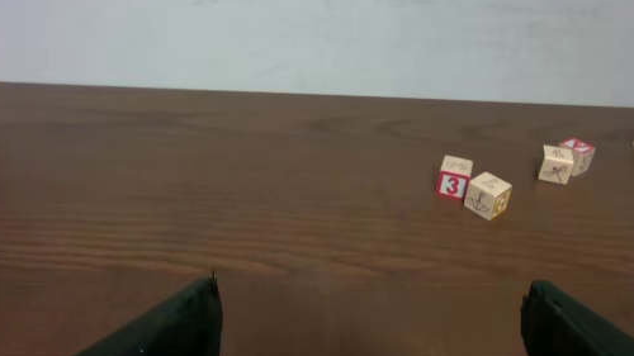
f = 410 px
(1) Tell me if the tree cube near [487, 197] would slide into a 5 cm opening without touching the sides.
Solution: Yes
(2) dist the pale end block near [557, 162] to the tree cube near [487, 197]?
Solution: 10.8 cm
